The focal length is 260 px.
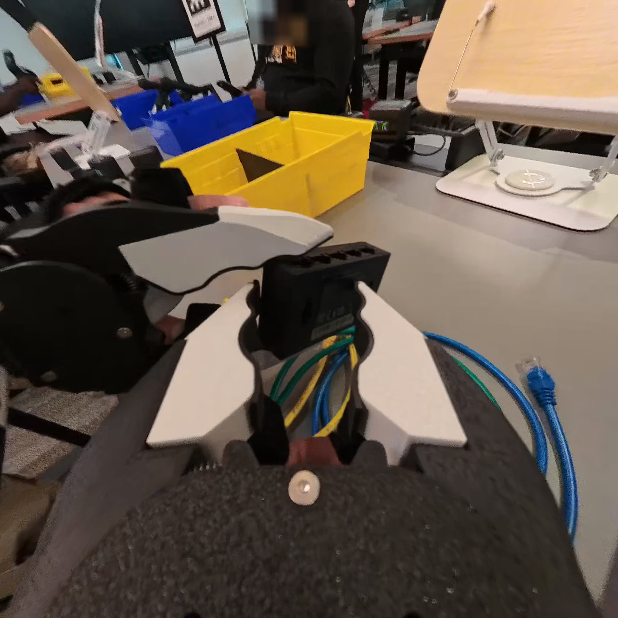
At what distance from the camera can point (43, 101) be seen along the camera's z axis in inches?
52.75

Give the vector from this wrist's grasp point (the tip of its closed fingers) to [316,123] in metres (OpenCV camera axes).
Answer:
(0.014, -0.330, 0.330)

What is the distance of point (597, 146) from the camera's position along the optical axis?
160.2 centimetres

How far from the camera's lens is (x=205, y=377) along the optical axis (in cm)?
7.7

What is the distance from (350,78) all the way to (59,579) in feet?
4.83

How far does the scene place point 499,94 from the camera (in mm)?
290

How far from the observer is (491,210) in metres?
0.38

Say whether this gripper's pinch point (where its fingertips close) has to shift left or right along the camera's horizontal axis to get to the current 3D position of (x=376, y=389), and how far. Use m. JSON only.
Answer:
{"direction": "right", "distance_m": 0.020}

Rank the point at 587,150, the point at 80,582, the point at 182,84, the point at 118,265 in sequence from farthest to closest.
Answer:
the point at 587,150 > the point at 182,84 > the point at 118,265 > the point at 80,582

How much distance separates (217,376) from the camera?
7.8cm

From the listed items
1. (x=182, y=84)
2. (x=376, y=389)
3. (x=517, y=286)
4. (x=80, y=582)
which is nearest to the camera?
(x=80, y=582)

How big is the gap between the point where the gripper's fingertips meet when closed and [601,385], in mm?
253

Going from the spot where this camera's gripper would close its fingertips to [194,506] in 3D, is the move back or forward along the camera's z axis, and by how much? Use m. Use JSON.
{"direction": "back", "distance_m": 0.105}

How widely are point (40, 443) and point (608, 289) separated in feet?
5.11

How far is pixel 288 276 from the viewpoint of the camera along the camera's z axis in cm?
12.0

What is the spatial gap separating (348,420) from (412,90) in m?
3.49

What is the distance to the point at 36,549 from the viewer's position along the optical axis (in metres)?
0.19

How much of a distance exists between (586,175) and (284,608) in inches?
23.89

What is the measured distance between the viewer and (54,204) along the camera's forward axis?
0.439 feet

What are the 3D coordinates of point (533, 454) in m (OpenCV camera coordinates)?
(0.161, 0.104, 0.186)

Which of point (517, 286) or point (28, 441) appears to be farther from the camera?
point (28, 441)

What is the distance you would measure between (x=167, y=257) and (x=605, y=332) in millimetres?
354

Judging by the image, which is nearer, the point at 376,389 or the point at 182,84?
the point at 376,389

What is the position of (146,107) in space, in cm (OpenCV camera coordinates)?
(-75.8, -93.9, 120.8)

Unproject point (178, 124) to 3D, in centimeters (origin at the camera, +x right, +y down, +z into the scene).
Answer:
(-36.1, -51.0, 71.6)

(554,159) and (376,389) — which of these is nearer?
(376,389)

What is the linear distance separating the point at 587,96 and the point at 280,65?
4.210 ft
